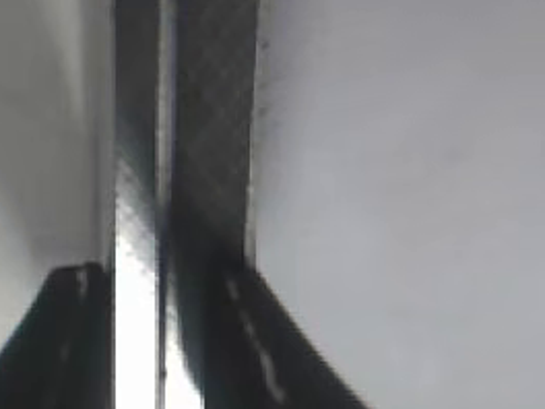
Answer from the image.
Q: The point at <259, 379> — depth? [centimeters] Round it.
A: 9 centimeters
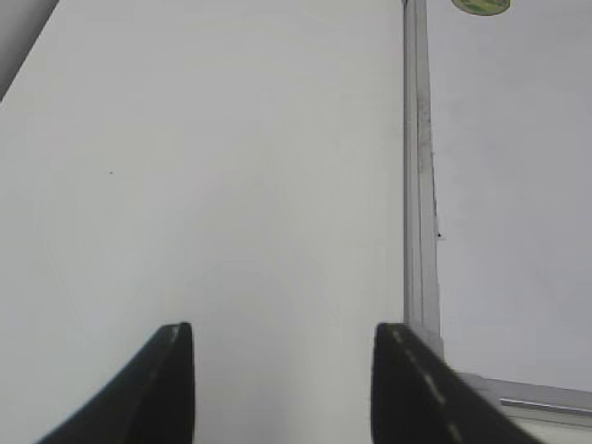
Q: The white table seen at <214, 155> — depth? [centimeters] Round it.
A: 48 centimeters
